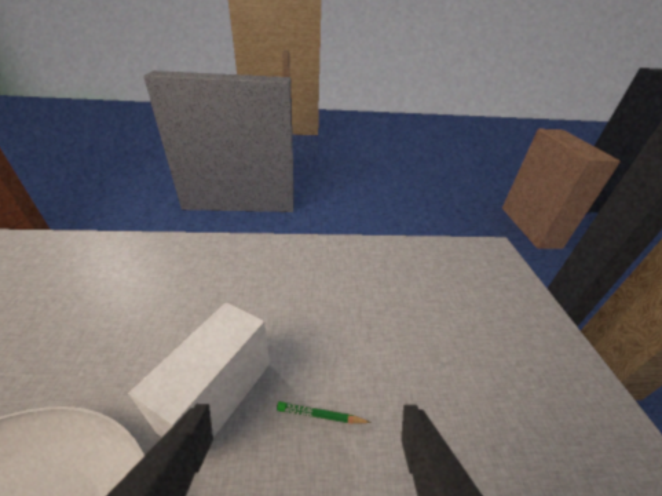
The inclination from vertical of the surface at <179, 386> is 90 degrees.
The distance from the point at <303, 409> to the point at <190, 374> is 0.112 m.
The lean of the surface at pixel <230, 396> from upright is 0 degrees.
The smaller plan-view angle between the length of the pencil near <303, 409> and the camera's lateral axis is 9 degrees.
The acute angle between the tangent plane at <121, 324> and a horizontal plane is 0 degrees.
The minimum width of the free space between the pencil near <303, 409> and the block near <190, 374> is 0.034 m.
